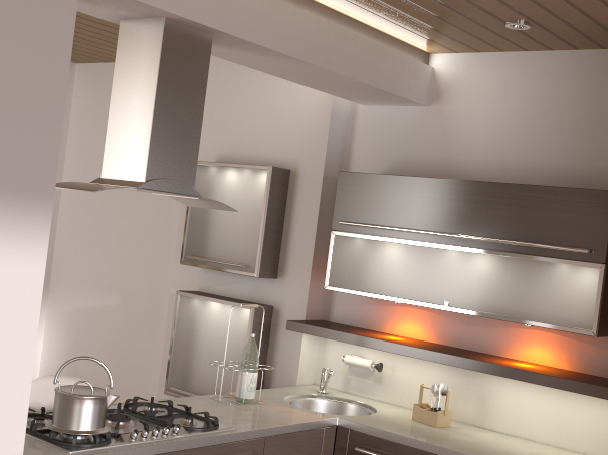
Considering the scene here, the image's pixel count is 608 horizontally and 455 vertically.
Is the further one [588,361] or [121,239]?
[121,239]

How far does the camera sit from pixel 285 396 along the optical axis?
4.39 metres

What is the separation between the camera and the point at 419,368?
14.5 feet

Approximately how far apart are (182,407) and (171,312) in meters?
1.54

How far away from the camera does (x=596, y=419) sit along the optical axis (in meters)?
3.86

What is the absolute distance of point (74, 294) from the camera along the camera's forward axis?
243 inches

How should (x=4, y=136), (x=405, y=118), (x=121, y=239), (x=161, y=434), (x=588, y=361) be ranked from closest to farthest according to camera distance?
1. (x=4, y=136)
2. (x=161, y=434)
3. (x=588, y=361)
4. (x=405, y=118)
5. (x=121, y=239)

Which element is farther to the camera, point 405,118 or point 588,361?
point 405,118

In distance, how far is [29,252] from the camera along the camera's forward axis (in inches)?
110

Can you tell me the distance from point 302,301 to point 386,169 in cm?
83

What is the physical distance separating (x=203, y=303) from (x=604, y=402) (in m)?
2.20

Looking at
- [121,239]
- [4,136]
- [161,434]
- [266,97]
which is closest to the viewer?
[4,136]

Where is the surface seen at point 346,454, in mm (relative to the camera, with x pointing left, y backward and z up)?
(-190, -3988, -1022)

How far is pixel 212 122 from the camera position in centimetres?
526

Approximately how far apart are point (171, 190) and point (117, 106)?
38 cm

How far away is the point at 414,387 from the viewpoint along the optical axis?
444 cm

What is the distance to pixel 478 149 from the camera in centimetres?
432

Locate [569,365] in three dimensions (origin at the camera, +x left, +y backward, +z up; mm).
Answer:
(-1185, -3952, -615)

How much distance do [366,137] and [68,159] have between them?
2.55 metres

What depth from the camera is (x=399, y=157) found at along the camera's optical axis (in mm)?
4604

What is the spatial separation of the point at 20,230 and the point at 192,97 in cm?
90

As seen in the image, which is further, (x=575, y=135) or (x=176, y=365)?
(x=176, y=365)

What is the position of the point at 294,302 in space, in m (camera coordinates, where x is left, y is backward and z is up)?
(0.05, -4.76, -0.40)
